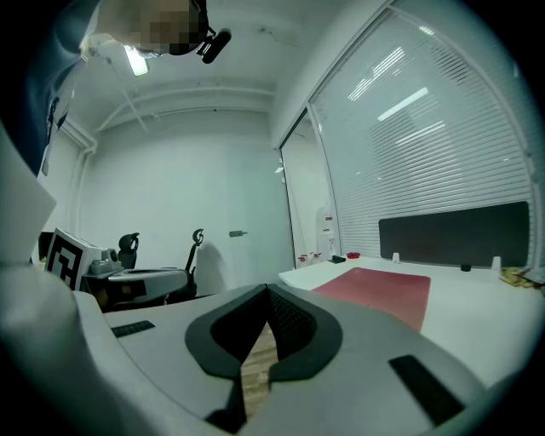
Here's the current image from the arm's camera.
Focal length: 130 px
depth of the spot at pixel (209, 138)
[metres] 1.88 metres
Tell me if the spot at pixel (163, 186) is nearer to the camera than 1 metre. no
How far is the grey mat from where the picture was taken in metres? not in this picture
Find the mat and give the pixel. (375, 285)
